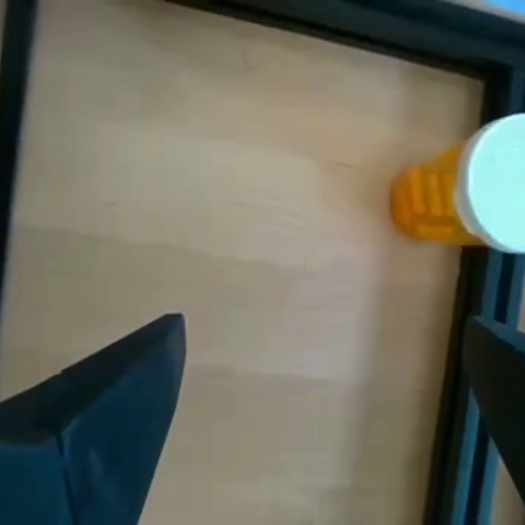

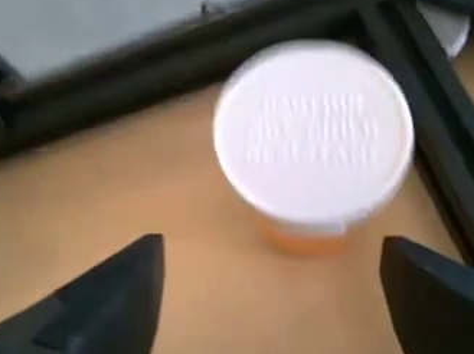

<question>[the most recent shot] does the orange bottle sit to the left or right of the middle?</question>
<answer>Right</answer>
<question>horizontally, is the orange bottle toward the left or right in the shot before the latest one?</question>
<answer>Right</answer>
